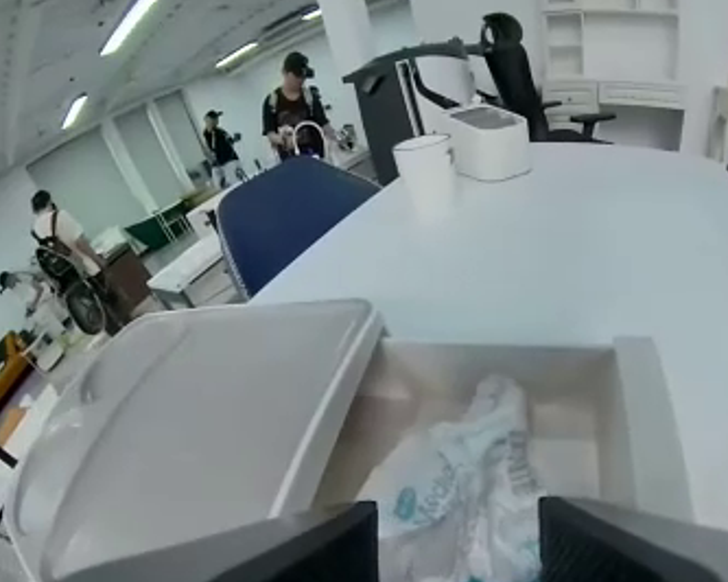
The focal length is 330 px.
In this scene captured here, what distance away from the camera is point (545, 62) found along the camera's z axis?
2.025 meters

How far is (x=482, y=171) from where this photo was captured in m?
0.499

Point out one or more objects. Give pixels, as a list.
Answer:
- open shallow box [648, 410]

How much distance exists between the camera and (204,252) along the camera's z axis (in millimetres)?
1624

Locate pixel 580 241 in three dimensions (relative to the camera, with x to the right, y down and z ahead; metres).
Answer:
(0.223, -0.059, 0.298)

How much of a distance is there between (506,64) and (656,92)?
3.782 feet

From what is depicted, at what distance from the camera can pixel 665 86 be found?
54.42 inches

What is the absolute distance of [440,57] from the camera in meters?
1.608

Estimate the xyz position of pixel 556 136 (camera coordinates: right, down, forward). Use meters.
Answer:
(0.966, -0.859, 1.494)

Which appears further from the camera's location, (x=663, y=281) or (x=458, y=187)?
(x=458, y=187)

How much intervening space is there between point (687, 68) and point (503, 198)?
8.434 ft

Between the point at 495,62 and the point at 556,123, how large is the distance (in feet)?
2.613

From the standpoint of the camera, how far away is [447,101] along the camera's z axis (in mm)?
1687

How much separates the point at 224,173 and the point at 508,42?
4264 mm

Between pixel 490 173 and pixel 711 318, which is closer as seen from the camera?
pixel 711 318

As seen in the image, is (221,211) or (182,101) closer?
(221,211)

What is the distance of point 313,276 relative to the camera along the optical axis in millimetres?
405

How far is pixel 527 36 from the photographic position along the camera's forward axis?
1.992m
